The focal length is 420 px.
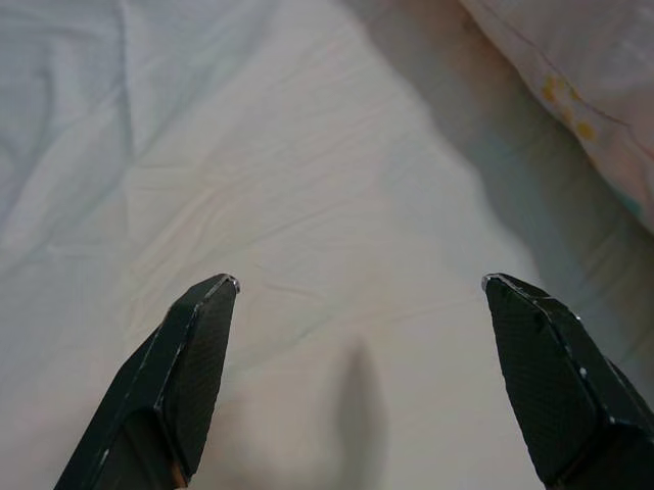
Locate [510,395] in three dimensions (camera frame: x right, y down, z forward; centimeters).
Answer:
(4.1, 3.5, 9.3)

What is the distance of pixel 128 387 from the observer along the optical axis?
0.07 m

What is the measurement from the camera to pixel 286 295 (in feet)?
0.73

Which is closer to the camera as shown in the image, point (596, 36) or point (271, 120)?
point (596, 36)

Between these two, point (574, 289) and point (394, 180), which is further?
point (394, 180)

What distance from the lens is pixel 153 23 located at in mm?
407

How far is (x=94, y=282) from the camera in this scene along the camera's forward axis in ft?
0.86

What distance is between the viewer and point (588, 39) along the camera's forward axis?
164 millimetres

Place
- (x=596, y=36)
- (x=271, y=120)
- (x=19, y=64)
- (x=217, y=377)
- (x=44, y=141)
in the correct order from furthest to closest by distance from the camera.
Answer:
1. (x=19, y=64)
2. (x=44, y=141)
3. (x=271, y=120)
4. (x=596, y=36)
5. (x=217, y=377)

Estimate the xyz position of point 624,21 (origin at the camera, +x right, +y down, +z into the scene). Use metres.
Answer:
(0.110, -0.082, 0.152)

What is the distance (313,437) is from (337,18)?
1.025 ft

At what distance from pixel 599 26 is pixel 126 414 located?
201 mm

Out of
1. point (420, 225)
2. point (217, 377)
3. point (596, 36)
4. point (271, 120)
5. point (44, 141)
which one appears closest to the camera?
point (217, 377)

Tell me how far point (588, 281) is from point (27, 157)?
413mm

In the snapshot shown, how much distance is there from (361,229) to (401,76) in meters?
0.13

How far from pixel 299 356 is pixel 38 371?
0.521ft

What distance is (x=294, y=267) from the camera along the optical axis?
0.23 meters

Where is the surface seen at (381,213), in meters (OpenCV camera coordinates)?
(0.031, -0.017, 0.240)

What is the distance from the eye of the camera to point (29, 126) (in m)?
0.36

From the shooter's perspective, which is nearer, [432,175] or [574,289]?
[574,289]

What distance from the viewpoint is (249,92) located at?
31.5 centimetres

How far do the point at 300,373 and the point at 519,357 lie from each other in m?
0.13

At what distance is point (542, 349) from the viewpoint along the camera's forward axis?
0.08 metres
